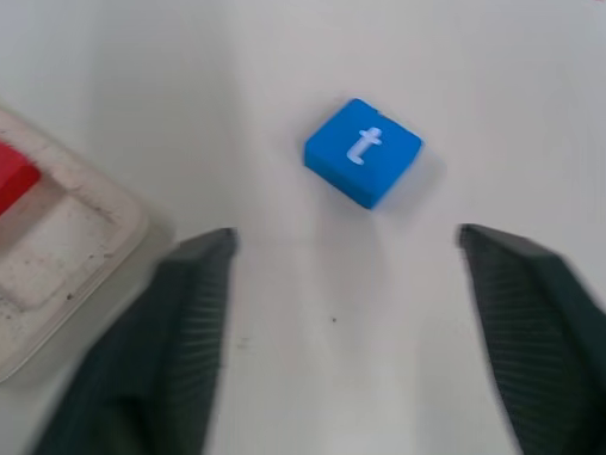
Q: distance between pixel x=284, y=171 and pixel x=302, y=117? Answer in millimetres. Digits only.
25
How far from the camera would you say pixel x=37, y=159 is? Answer in millimetres. Digits only.
163
how far between pixel x=359, y=75 and pixel x=37, y=159
Answer in millimetres. Digits only.
123
Is the camera closer to pixel x=12, y=215 than to pixel x=197, y=36?
Yep.
Guess how far pixel x=359, y=75 is from the lens. Answer in millimetres. Digits only.
189
